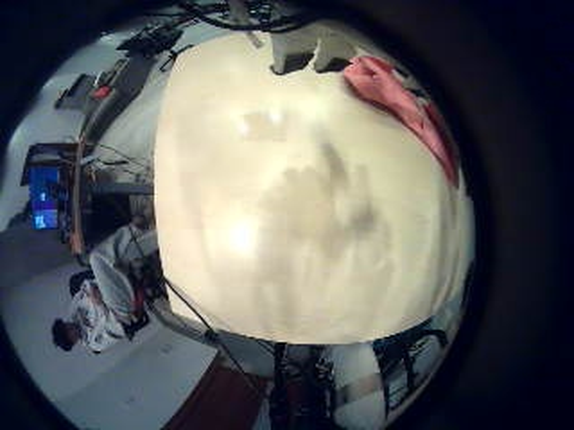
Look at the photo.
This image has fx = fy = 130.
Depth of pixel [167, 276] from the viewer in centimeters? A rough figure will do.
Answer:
27 centimetres
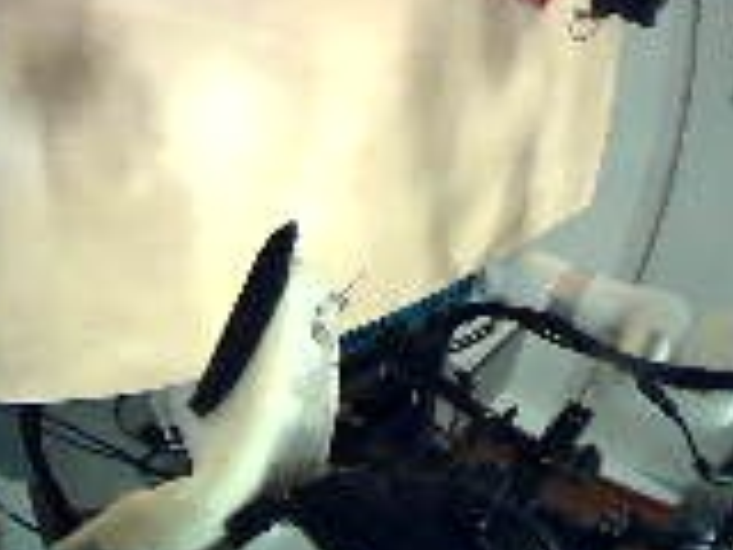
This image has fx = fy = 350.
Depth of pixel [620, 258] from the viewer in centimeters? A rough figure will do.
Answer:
113 centimetres
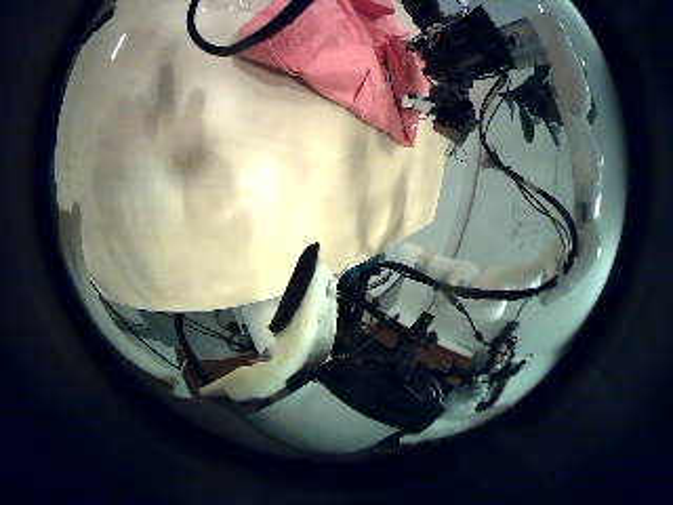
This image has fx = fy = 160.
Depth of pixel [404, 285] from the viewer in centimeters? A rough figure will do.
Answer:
123 centimetres
